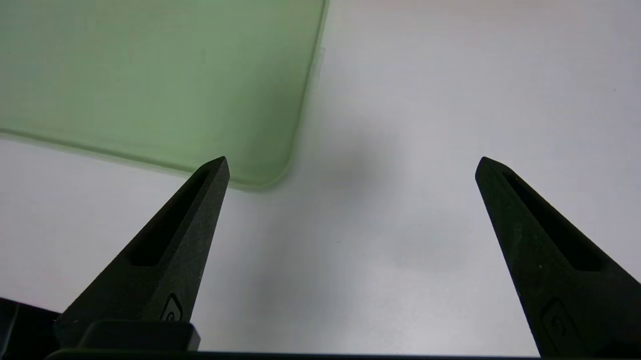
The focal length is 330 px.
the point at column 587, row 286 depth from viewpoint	67 millimeters.
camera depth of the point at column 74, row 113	304 millimeters.
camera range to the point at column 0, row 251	294 millimeters.
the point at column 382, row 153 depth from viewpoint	280 millimeters.
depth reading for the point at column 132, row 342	54 millimeters.
